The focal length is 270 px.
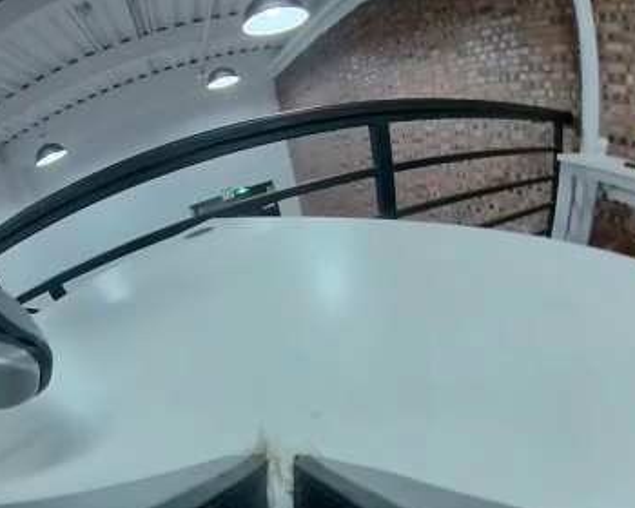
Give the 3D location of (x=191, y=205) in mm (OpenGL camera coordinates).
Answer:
(-2320, 976, -4941)

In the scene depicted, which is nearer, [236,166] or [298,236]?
[298,236]

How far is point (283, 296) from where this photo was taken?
24.7 cm

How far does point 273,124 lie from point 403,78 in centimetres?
254.9

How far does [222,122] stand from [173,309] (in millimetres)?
5521

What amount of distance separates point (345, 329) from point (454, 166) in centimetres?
279.2

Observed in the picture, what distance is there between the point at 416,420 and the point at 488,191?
1.474m

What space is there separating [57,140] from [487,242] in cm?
608.9

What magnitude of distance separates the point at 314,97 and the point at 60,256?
202.50 inches

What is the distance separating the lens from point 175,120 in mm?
4541

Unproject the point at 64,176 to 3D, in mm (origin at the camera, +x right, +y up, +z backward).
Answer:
(-4337, 1642, -3807)

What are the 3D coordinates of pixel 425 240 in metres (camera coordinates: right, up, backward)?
(0.122, 0.018, -0.313)

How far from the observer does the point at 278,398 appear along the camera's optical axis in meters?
0.138

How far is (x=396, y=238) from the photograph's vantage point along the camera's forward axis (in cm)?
33.3

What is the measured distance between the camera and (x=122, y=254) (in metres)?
0.726

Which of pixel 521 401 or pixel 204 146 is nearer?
pixel 521 401

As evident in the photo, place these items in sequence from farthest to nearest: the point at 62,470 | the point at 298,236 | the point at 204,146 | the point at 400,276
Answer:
the point at 204,146 > the point at 298,236 > the point at 400,276 > the point at 62,470

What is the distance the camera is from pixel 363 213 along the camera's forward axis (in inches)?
161.47

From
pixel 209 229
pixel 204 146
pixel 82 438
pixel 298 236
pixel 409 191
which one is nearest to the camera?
pixel 82 438

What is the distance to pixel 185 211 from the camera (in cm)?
491.0

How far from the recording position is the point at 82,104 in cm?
372.8

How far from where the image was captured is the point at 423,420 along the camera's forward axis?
4.44 inches

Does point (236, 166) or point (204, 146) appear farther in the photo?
point (236, 166)
